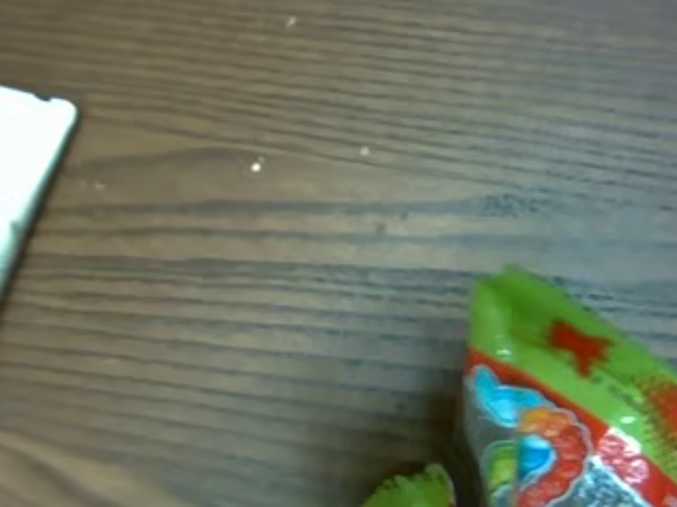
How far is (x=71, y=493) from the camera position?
0.238 metres

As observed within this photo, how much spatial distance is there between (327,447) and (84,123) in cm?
15.0

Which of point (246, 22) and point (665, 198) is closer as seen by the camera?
point (665, 198)

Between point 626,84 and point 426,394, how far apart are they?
11.5cm

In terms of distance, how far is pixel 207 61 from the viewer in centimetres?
25.4

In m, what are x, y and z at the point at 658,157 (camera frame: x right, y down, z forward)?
(0.097, -0.029, 0.225)

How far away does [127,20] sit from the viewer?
0.857 ft

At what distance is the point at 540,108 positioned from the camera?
0.763 ft

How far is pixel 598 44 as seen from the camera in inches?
9.17

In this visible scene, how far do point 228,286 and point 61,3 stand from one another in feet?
0.435

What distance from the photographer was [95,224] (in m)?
0.252

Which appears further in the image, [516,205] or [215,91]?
[215,91]

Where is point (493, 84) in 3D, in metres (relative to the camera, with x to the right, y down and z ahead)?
(0.049, -0.054, 0.236)

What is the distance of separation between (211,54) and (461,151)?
9.6 centimetres

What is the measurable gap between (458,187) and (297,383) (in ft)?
0.273

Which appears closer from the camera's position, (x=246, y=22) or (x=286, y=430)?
(x=286, y=430)

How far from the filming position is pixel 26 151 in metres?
0.248

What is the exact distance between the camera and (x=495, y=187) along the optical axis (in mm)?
231

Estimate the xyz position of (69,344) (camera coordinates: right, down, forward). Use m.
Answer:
(-0.099, 0.034, 0.247)

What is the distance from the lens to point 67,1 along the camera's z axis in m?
0.267
